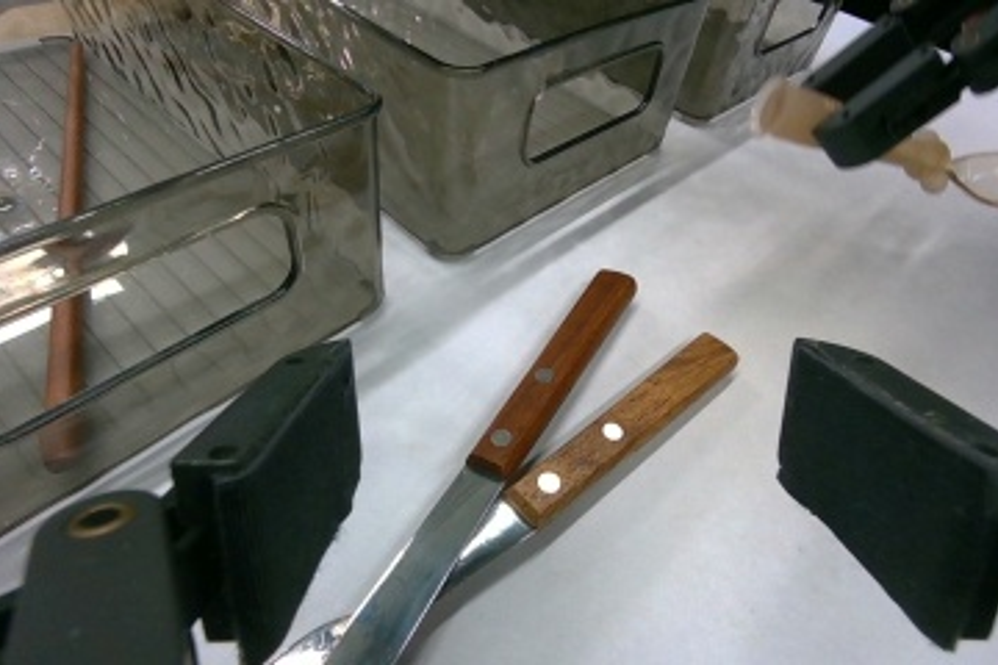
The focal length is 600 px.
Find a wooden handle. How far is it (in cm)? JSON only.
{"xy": [522, 422], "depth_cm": 17.2}
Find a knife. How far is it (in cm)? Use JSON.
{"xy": [375, 638], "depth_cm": 13.5}
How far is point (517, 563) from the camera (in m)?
0.158
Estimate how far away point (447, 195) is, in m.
0.211
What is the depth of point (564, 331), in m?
0.202
